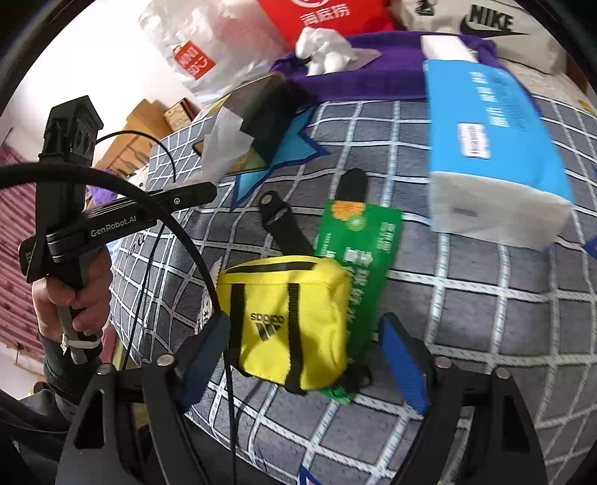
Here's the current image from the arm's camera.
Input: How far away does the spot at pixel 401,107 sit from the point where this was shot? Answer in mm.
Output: 187
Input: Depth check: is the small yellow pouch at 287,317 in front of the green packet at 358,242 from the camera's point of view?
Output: Yes
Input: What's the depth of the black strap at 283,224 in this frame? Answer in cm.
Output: 18.0
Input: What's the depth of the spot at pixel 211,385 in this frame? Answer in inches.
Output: 5.9
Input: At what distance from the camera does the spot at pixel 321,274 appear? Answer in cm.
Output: 10.9
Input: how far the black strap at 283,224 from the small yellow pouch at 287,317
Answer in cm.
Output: 8.5
